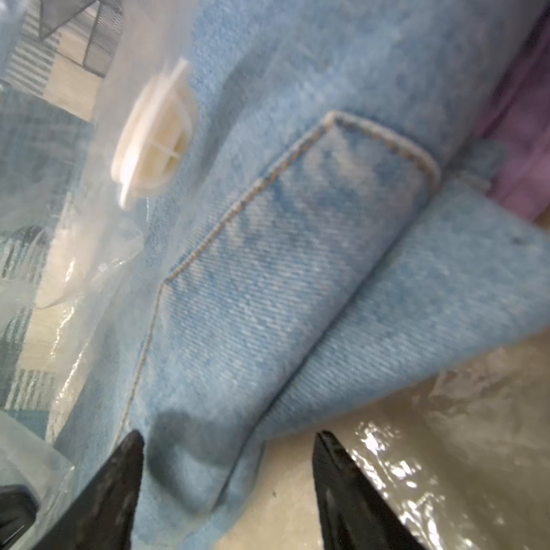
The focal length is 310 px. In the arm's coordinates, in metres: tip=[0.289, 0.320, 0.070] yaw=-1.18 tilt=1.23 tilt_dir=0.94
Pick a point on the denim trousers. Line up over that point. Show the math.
Denim trousers: pixel (331, 168)
Where the gripper would land: (253, 449)
Error right in the picture ~ 0.062 m
Error up in the picture ~ 0.048 m
Picture right, in the arm's axes = (cos(yaw), sin(yaw)) = (cos(-1.18), sin(-1.18)) = (0.381, -0.925)
Picture up, in the arm's axes = (-sin(yaw), cos(yaw)) = (0.925, 0.381)
Move = error right * picture right + error up * picture up = 0.062 * (0.381, -0.925) + 0.048 * (0.925, 0.381) = (0.068, -0.039) m
New position = tip + move = (0.289, 0.320) + (0.068, -0.039) = (0.357, 0.281) m
Length of the move = sqrt(0.068**2 + (-0.039)**2) = 0.078 m
Already lined up (within 0.02 m)? 0.078 >= 0.02, so no
